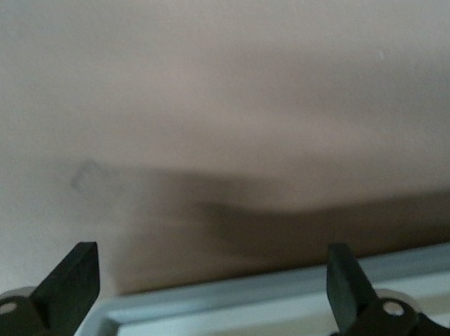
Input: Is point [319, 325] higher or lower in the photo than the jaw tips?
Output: lower
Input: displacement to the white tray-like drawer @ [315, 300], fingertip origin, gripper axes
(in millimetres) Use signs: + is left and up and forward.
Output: -51, -37, 37
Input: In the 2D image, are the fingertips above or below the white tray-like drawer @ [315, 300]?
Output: above
